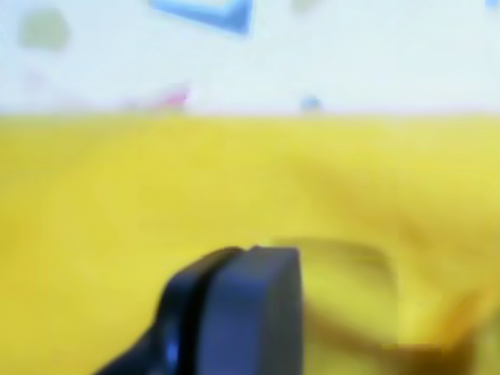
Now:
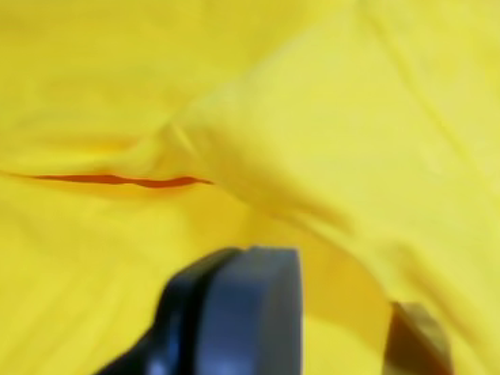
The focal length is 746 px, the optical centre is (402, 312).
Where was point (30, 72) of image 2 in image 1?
out of view
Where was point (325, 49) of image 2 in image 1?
out of view
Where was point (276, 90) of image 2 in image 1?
out of view
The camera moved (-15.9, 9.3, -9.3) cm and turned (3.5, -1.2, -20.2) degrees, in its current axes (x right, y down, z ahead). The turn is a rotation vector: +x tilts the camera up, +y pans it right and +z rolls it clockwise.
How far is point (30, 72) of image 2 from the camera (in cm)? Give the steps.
Same point in image 1: out of view, so can't triangulate
Depth by eye ≈ 25.1 cm
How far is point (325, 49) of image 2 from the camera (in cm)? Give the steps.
Same point in image 1: out of view, so can't triangulate
Depth by eye ≈ 22.2 cm
